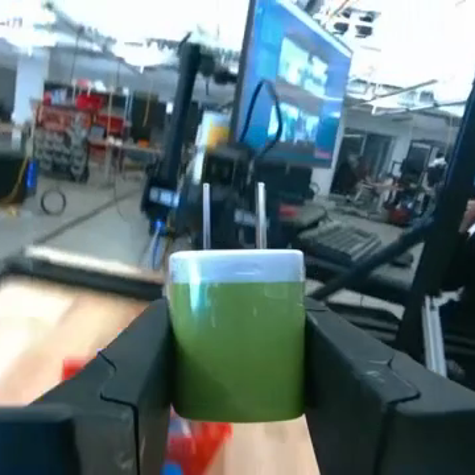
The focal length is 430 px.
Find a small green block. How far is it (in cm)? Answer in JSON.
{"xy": [239, 346], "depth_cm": 8.2}
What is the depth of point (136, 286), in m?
0.78
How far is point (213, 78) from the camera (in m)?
1.25
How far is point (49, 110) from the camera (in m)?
4.80
